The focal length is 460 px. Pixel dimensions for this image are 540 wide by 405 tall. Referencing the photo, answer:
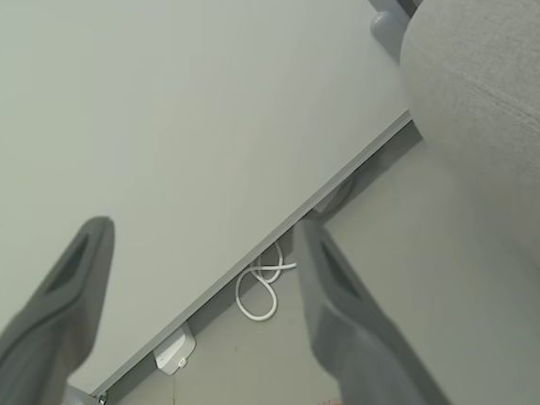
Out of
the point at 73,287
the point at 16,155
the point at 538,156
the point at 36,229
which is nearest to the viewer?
the point at 73,287

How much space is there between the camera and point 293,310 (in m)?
0.83

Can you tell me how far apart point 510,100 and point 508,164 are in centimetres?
4.0

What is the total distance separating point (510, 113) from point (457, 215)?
1.477ft

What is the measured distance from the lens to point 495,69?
31.4 centimetres

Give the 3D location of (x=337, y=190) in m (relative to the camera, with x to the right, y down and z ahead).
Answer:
(0.128, -0.023, 0.933)

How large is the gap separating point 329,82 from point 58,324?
732 mm

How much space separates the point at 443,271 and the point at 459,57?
398mm

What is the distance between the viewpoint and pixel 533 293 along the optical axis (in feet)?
1.90

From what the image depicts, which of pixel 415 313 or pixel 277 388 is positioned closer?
pixel 415 313

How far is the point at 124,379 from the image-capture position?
1093 mm

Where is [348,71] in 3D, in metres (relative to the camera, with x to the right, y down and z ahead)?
(0.122, -0.209, 0.759)

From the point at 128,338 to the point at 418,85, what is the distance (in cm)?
77.7

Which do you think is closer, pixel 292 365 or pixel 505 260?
pixel 505 260

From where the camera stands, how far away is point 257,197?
835 millimetres

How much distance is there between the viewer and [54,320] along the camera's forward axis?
7.2 cm

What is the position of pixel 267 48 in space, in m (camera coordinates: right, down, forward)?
(-0.006, -0.235, 0.709)

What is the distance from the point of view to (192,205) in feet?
2.67

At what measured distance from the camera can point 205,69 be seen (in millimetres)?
701

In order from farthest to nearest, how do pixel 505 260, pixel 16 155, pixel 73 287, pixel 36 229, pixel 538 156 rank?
pixel 36 229
pixel 16 155
pixel 505 260
pixel 538 156
pixel 73 287

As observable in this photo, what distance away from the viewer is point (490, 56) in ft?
1.05

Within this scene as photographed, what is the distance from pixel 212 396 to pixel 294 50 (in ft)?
2.06

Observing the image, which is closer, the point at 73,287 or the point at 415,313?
the point at 73,287
